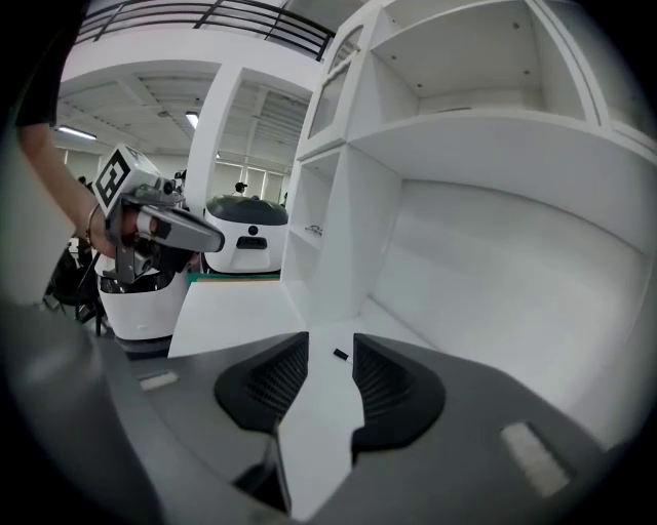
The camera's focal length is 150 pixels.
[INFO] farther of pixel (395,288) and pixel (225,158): pixel (225,158)
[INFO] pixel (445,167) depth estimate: 260 mm
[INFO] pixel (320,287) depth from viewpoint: 416 mm
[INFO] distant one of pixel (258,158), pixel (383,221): pixel (258,158)
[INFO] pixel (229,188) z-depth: 4050 mm
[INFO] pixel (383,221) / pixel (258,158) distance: 5080 mm
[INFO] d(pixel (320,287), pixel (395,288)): 244 mm
